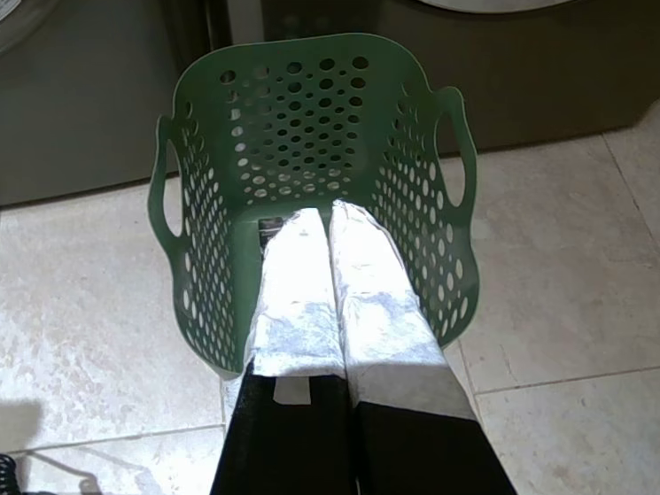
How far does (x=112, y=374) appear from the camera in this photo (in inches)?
30.01

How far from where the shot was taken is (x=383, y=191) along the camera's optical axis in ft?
2.65

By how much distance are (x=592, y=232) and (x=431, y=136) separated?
425 mm

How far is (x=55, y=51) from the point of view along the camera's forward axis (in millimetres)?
647

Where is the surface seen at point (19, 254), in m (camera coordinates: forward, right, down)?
(0.839, -0.480, 0.011)

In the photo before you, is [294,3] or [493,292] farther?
[493,292]

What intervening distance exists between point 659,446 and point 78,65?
87.4 cm

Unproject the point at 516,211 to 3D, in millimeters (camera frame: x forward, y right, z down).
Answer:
(913, 286, -57)

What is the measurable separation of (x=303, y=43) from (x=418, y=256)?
277mm

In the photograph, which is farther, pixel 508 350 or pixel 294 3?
pixel 508 350

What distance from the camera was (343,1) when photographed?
25.85 inches

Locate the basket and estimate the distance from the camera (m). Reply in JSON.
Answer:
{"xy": [313, 104], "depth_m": 0.727}

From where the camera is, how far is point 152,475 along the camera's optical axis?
2.308 ft

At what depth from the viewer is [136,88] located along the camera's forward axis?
72.8 cm

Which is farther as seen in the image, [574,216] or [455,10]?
[574,216]

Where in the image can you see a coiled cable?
(11,494)

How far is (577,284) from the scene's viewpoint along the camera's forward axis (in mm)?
863

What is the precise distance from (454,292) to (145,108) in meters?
0.48

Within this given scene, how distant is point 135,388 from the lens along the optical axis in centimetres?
75.5
